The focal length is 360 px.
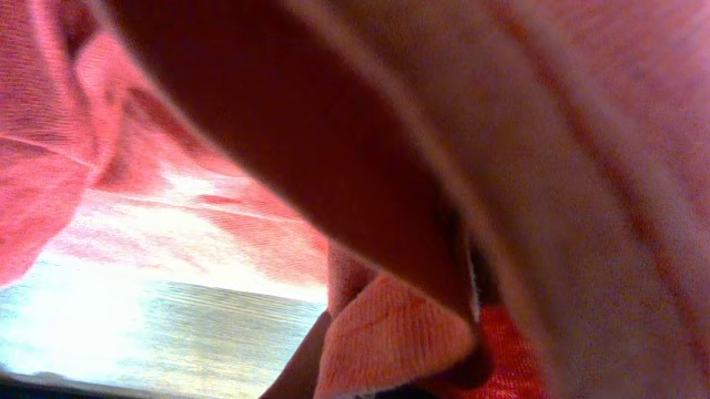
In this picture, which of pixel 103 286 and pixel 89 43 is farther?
pixel 103 286

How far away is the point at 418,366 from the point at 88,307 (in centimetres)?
21.3

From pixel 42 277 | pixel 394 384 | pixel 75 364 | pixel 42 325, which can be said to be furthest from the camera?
pixel 75 364

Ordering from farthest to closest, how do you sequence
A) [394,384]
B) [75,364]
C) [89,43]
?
[75,364] > [89,43] > [394,384]

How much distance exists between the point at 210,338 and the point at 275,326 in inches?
1.77

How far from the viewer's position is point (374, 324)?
0.073 meters

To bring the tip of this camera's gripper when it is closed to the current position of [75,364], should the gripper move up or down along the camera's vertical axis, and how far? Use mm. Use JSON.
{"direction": "down", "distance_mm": 78}

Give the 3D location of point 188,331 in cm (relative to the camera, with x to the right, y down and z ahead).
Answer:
(-9.8, 8.0, 21.3)

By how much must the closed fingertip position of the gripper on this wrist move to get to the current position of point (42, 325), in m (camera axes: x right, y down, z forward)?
(-0.185, 0.041, 0.118)

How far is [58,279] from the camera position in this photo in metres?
0.185

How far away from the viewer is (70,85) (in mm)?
85

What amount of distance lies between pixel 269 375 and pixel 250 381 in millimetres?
18

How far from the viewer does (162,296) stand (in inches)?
7.55

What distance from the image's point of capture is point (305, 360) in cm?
6.6

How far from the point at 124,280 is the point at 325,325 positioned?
0.494 ft

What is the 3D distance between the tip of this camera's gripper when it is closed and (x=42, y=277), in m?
0.184

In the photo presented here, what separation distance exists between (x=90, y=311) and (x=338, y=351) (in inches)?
8.00

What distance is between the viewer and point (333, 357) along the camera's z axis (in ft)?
0.224

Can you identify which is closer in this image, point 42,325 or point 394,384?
point 394,384

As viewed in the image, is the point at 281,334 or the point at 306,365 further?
the point at 281,334

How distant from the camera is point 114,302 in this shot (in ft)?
0.645

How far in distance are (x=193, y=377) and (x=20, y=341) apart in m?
0.107

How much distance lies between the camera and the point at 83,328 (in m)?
0.215

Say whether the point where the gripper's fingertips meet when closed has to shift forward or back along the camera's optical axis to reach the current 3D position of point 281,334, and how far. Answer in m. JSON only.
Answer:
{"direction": "forward", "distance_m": 0.116}

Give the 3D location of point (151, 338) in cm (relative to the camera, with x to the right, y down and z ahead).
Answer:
(-12.3, 8.6, 21.9)

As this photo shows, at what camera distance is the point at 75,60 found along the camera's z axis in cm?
8.4

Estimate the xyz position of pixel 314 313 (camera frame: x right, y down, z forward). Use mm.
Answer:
(-20, 63, 197)
